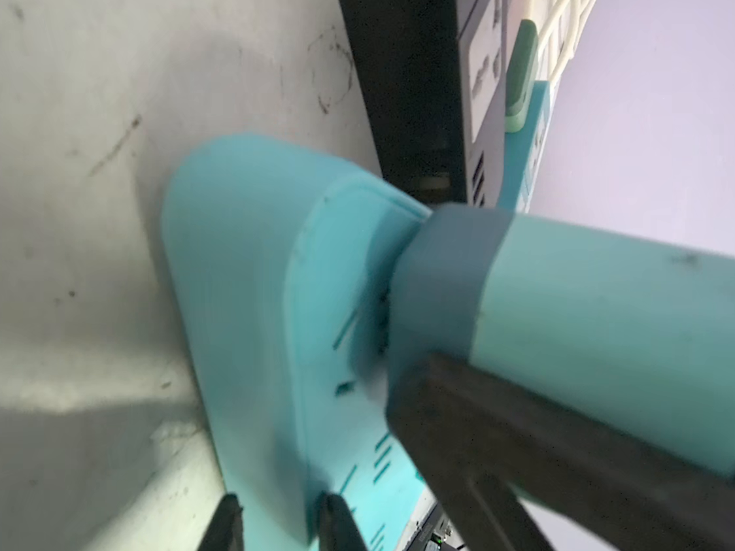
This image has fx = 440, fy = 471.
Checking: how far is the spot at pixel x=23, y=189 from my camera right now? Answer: about 0.056 meters
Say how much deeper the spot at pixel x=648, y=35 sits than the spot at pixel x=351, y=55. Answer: about 0.529 meters
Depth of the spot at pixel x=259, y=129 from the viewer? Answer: about 0.101 meters
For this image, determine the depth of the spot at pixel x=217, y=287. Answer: about 0.072 meters
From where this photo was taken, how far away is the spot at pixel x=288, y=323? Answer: about 0.064 meters
